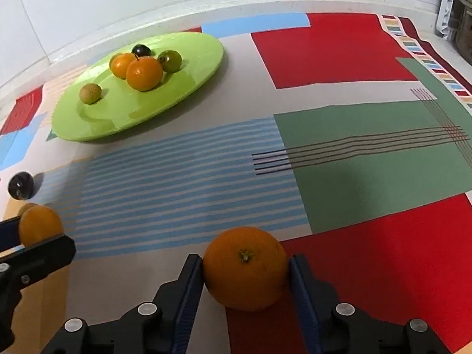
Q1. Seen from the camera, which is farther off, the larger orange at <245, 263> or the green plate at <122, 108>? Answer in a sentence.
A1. From the camera's viewpoint, the farther of the larger orange at <245, 263> and the green plate at <122, 108> is the green plate.

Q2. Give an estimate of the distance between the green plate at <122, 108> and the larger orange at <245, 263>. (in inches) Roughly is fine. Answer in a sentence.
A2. Going straight from the green plate at <122, 108> to the larger orange at <245, 263> covers 9 in.

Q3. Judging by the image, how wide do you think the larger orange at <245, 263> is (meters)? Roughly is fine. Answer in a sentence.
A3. To fit around the larger orange at <245, 263>, the fingers should spread 0.04 m.

